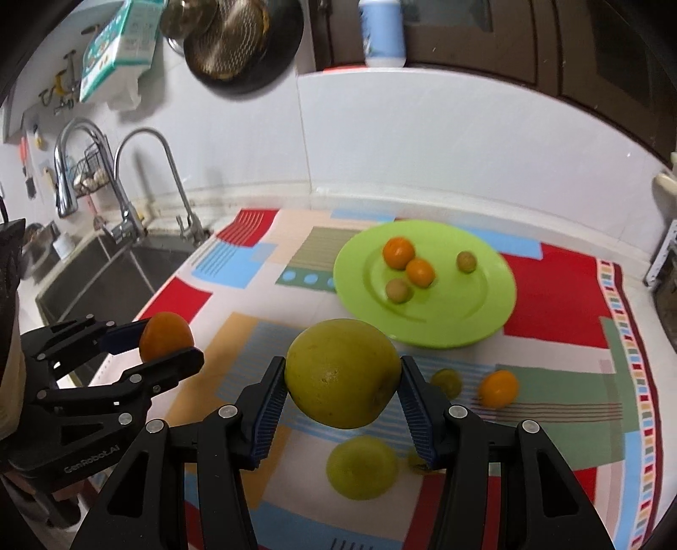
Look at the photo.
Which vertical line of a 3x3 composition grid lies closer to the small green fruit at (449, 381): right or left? right
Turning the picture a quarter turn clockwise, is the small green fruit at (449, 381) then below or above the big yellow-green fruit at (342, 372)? below
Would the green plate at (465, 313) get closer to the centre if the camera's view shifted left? no
